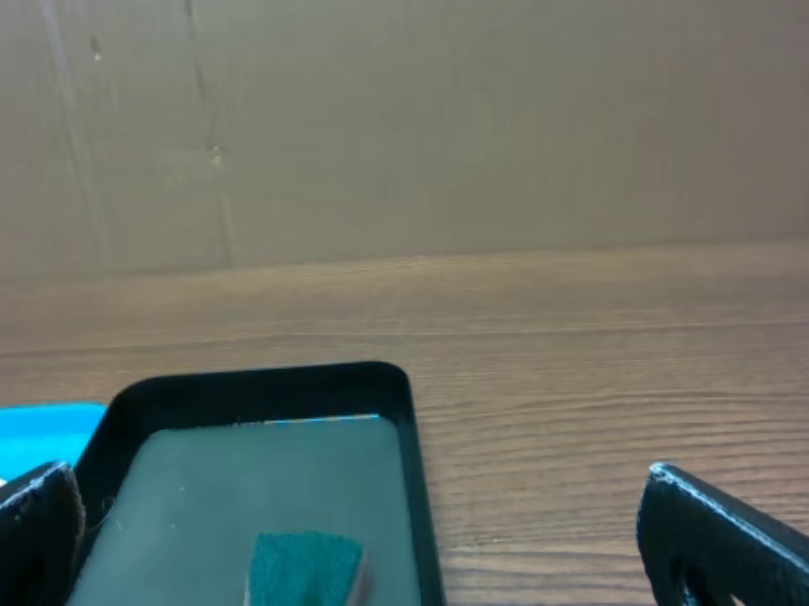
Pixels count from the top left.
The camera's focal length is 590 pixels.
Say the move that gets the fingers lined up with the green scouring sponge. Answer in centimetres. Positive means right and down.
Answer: (-2.2, 15.2)
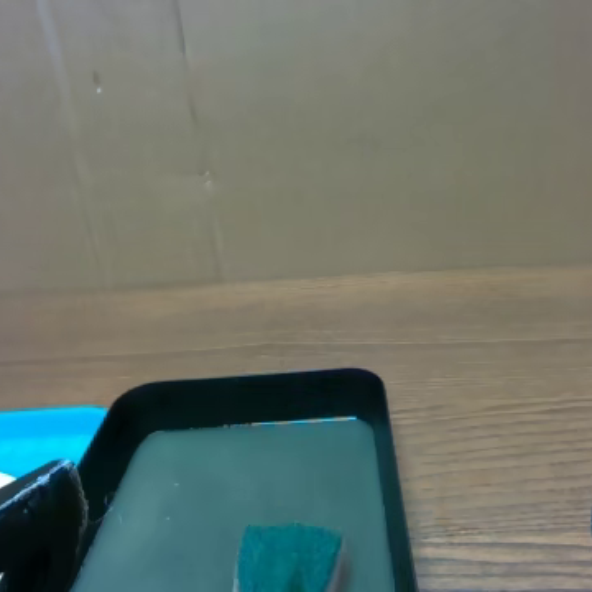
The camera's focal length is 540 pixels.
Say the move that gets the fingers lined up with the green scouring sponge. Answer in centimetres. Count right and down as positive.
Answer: (-2.2, 15.2)
